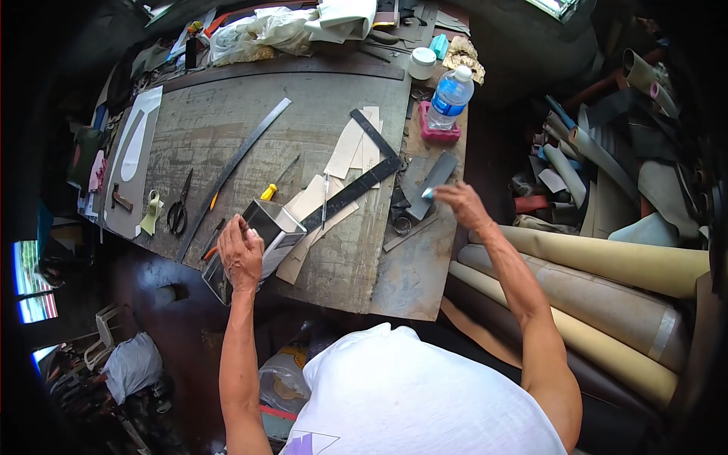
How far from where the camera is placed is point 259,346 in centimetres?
141.2

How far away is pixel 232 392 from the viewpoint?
10.49 inches

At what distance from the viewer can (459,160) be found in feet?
1.915

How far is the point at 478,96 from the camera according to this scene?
1.627 meters

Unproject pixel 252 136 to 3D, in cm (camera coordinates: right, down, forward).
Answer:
(-34.3, -29.4, 55.8)

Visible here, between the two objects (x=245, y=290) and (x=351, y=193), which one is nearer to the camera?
(x=245, y=290)

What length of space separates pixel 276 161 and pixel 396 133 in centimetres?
32.9

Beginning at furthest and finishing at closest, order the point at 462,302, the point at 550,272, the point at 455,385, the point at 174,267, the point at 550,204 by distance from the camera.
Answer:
the point at 174,267
the point at 462,302
the point at 550,204
the point at 550,272
the point at 455,385

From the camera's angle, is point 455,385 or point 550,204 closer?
point 455,385

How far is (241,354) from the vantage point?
1.039 feet

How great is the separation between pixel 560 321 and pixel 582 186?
0.664 meters

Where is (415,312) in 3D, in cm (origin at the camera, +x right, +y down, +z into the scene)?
(11.8, 19.7, 60.0)

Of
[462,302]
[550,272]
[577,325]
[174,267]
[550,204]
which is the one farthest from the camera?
[174,267]

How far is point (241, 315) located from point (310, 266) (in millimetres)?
244

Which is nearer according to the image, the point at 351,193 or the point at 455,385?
the point at 455,385

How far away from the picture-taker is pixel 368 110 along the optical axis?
0.560m

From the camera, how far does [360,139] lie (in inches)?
22.20

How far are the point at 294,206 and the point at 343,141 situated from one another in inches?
8.36

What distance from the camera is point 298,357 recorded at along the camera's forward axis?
877 millimetres

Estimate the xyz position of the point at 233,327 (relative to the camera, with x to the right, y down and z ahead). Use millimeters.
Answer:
(-245, 156, 338)

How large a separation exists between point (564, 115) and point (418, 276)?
1087 mm

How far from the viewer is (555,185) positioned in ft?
2.598

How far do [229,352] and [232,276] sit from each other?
0.147m
